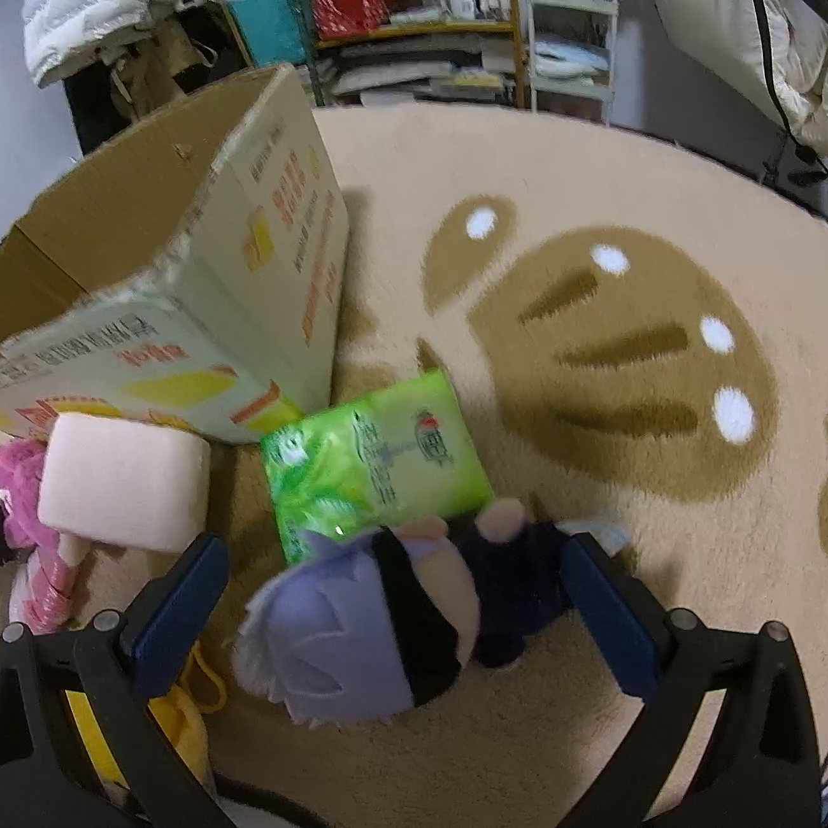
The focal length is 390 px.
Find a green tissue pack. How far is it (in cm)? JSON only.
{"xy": [388, 458], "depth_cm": 12.9}
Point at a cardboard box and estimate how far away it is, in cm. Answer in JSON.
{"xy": [168, 283], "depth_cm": 7.2}
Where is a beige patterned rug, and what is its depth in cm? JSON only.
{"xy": [667, 351], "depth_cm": 15.2}
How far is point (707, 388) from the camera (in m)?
0.141
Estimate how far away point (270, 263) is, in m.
0.113
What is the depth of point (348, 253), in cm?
21.1
